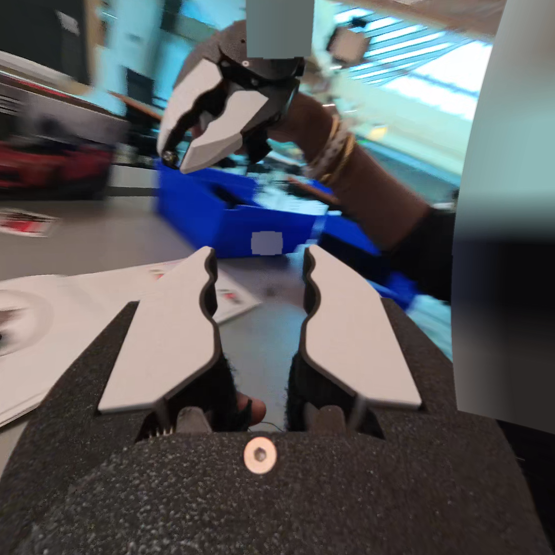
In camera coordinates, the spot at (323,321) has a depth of 8.5 cm.
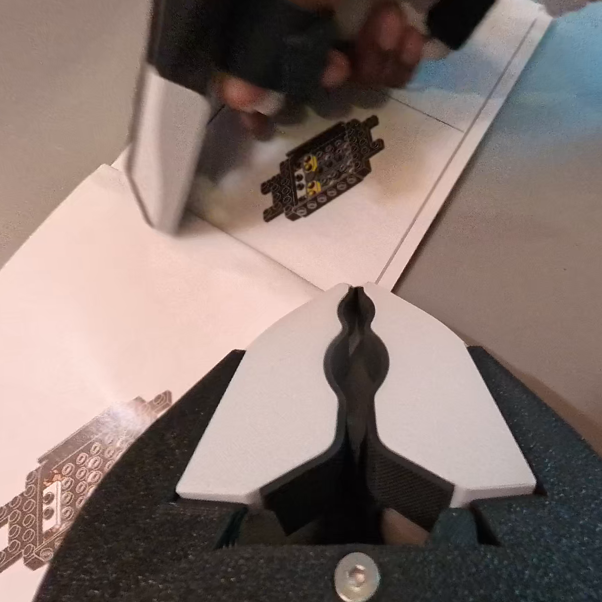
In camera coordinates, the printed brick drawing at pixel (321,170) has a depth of 16.5 cm.
